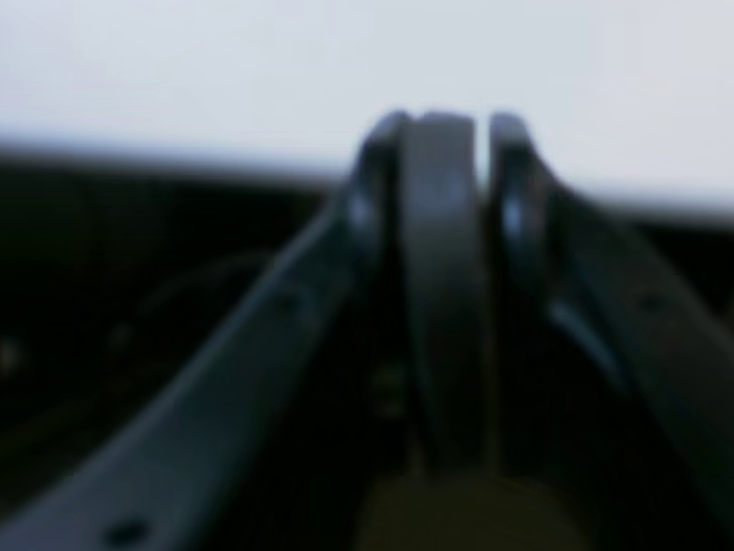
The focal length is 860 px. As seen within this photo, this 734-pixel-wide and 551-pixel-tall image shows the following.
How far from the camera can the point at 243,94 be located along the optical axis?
0.546 feet

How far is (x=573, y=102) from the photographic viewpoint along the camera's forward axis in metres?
0.164

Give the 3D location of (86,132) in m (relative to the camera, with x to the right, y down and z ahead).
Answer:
(-0.051, -0.027, 0.167)

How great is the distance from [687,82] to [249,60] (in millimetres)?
86

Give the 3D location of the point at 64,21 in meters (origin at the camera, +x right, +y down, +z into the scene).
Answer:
(-0.055, -0.048, 0.167)

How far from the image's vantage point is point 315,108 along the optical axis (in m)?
0.166

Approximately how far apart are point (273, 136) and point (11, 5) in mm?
53

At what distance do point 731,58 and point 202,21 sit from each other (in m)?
0.104

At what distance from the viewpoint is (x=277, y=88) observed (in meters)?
0.166

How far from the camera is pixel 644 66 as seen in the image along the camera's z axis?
164 mm

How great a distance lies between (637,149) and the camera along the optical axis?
0.165 m

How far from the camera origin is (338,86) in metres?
0.166

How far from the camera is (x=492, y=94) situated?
0.164 metres

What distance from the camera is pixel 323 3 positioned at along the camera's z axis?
0.165 m

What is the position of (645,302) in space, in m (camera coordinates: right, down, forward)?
(0.027, 0.003, 0.079)
